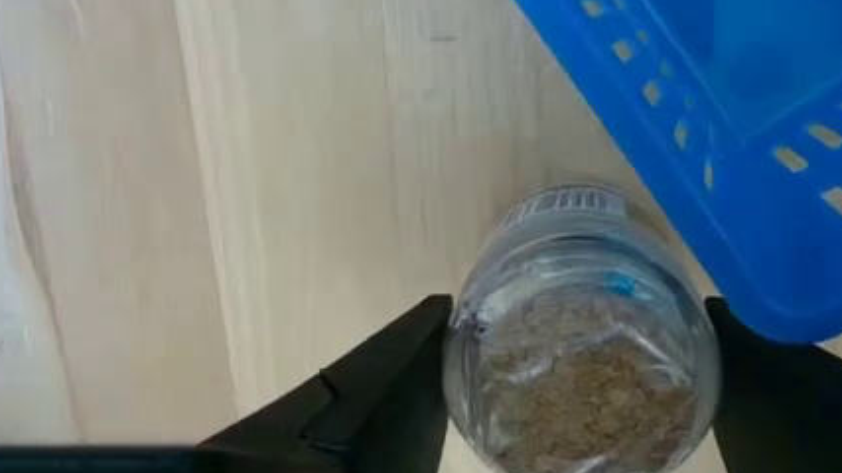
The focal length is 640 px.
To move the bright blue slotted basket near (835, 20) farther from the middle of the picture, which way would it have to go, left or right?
right

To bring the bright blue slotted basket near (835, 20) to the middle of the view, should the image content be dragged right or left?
left

